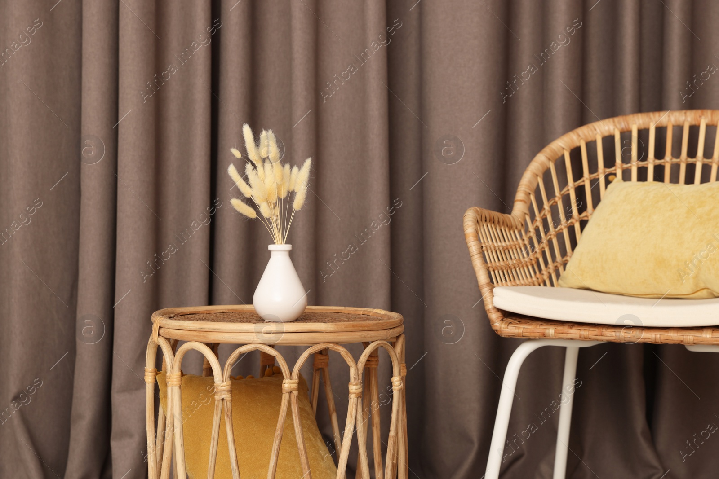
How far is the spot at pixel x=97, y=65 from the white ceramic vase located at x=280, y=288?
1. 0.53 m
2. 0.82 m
2

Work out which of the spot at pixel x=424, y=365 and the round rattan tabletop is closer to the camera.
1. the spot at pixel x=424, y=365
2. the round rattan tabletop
2

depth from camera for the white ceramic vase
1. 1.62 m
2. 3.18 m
1

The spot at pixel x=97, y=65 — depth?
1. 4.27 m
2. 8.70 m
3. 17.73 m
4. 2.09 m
4

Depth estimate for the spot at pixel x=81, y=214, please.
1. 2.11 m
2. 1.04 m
1

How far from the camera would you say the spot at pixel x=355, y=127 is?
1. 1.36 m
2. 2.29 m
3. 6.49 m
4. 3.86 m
2

